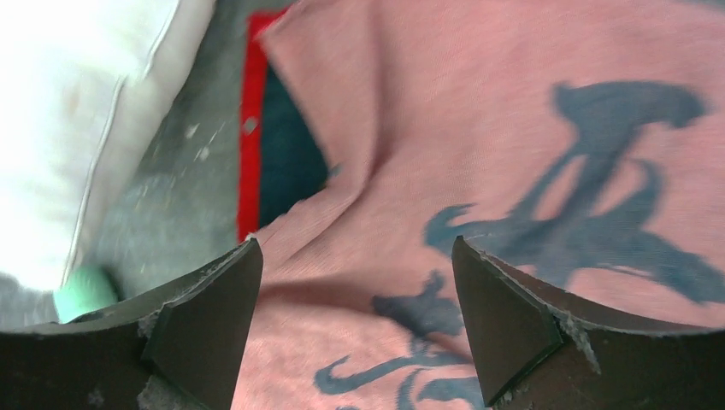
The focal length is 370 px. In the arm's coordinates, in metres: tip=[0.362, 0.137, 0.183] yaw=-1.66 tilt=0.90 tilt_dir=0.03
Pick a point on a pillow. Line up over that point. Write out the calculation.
Pillow: pixel (94, 76)
Going straight down, the gripper lands at: (387, 226)
Error right in the picture ≈ -0.165 m
Error up in the picture ≈ 0.095 m
Picture right, in the arm's axes = (cos(yaw), sin(yaw)) = (cos(-1.66), sin(-1.66)) = (-0.089, -0.996)
Picture up, in the arm's axes = (-sin(yaw), cos(yaw)) = (0.996, -0.089)
Move = error right × picture right + error up × picture up = -0.165 × (-0.089, -0.996) + 0.095 × (0.996, -0.089) = (0.109, 0.156) m
Target = tip + move = (0.362, 0.137) + (0.109, 0.156) = (0.471, 0.293) m
Distance to move = √(0.109² + 0.156²) = 0.190 m
Already lined up (within 0.02 m)? 0.190 ≥ 0.02, so no
